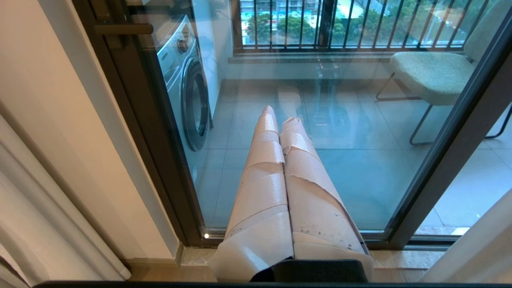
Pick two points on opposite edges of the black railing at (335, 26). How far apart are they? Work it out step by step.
Actual size ≈ 55.2 cm
Edges: (233, 26), (475, 26)
Size in the image = 475 - 233 = 242 px
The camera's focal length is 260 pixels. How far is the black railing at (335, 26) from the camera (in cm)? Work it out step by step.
Depth = focal length × actual size / size in the image = 260 × 55.2 / 242 = 59.3 cm
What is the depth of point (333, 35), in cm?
61.5
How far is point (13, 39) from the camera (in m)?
0.488
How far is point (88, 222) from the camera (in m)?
0.862
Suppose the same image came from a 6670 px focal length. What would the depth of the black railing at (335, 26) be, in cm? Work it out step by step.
Depth = focal length × actual size / size in the image = 6670 × 55.2 / 242 = 1521.4 cm
